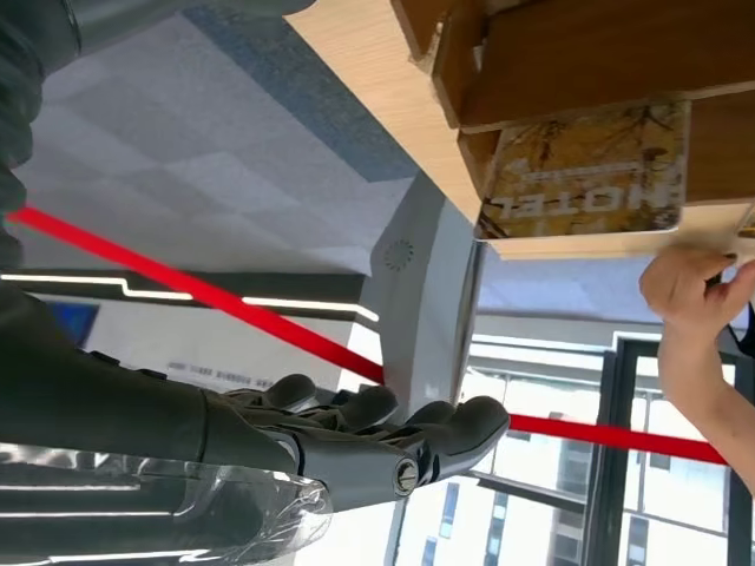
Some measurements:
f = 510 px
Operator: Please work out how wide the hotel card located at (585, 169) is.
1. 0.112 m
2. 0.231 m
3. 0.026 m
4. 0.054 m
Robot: 4.
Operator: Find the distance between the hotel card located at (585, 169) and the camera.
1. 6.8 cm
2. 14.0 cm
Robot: 2.
